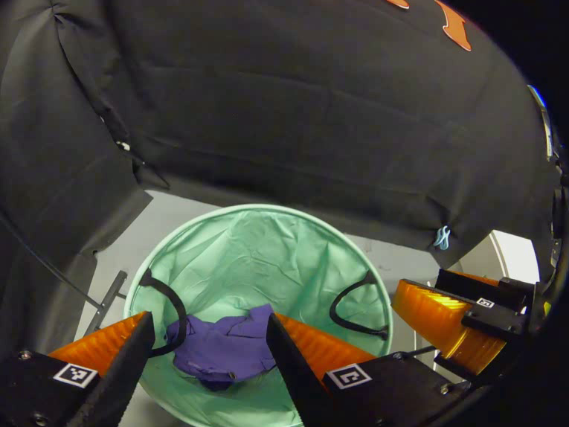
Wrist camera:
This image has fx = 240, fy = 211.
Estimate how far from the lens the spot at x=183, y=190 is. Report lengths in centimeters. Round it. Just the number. 45
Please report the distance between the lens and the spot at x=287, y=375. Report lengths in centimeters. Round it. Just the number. 9
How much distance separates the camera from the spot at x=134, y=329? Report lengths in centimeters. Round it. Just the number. 9
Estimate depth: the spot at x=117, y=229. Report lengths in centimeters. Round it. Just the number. 35
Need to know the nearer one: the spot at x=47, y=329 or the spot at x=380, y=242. spot at x=47, y=329
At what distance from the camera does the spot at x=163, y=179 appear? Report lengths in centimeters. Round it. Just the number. 44
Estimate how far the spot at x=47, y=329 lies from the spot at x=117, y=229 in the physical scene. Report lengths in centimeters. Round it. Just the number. 25
